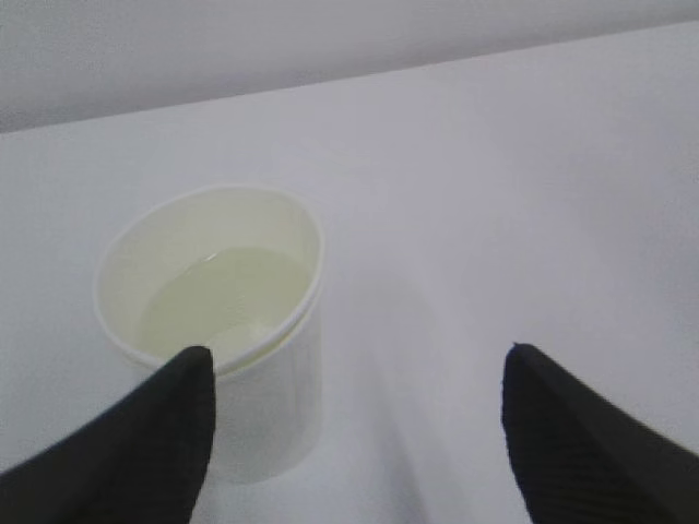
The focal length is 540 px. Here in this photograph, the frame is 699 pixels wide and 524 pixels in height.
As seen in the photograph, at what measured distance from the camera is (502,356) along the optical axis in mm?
223

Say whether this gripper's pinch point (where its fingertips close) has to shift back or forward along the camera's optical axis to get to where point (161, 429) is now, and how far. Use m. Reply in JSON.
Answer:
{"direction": "back", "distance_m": 0.028}

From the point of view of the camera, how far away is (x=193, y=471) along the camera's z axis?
0.350 ft

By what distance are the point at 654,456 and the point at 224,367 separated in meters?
0.086

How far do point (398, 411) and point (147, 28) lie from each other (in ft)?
1.112

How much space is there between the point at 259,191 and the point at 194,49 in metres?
0.294

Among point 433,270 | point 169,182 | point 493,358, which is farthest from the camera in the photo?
point 169,182

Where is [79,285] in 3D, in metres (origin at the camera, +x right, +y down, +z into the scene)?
(-0.133, 0.020, 0.267)

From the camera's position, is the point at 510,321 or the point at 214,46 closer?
the point at 510,321

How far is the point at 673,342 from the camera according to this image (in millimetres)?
224

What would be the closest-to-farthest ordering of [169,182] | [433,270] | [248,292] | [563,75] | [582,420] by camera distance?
[582,420], [248,292], [433,270], [169,182], [563,75]

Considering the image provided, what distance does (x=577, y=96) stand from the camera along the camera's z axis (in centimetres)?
39.3

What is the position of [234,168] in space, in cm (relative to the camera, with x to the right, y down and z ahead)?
(-7.3, -4.8, 34.2)

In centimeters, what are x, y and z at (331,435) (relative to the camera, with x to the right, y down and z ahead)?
(-0.7, 7.1, 19.9)

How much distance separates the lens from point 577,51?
1.487ft

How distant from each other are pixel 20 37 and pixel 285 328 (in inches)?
14.61

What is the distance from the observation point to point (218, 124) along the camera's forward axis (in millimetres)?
387

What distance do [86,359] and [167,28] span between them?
0.891 feet

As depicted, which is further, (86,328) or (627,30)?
(627,30)

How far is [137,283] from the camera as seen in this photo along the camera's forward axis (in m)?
0.158

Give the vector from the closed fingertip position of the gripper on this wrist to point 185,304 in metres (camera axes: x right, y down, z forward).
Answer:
(-0.055, -0.016, 0.051)

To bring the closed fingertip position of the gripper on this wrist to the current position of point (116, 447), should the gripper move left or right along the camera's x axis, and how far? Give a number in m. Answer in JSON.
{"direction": "left", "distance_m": 0.037}

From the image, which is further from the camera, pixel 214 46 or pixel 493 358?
pixel 214 46

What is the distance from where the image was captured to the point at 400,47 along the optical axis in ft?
1.537

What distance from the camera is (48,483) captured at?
0.070 meters

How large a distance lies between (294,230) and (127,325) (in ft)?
0.183

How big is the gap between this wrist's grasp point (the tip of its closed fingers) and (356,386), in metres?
0.098
